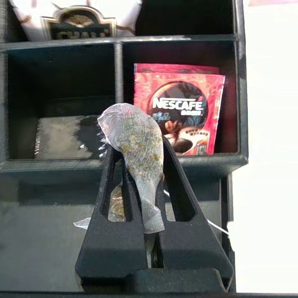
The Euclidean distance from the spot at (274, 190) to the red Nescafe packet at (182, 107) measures 0.113 m.
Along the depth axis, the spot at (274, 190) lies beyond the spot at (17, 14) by 0.064 m.
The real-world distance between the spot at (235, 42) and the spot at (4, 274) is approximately 0.246 m.
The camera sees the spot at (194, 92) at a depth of 0.205 m.
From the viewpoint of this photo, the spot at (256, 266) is 0.229 m away.
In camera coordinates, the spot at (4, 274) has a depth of 0.206 m.
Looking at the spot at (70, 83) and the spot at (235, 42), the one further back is the spot at (70, 83).
